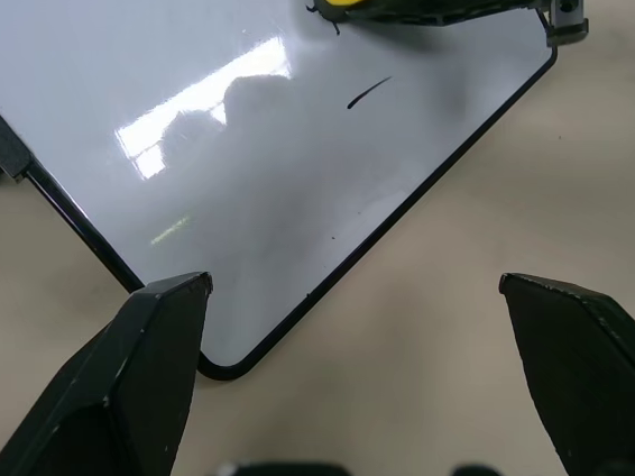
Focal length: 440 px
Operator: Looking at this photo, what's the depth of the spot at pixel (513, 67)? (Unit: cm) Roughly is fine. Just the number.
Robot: 23
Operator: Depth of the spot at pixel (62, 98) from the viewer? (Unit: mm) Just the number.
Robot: 121
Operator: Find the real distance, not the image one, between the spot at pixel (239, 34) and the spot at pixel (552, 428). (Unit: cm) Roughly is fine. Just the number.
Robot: 15
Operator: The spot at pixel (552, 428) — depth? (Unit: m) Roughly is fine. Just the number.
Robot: 0.08
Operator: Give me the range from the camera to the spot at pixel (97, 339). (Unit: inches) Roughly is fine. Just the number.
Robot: 3
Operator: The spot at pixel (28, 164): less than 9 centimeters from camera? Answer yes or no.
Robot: no
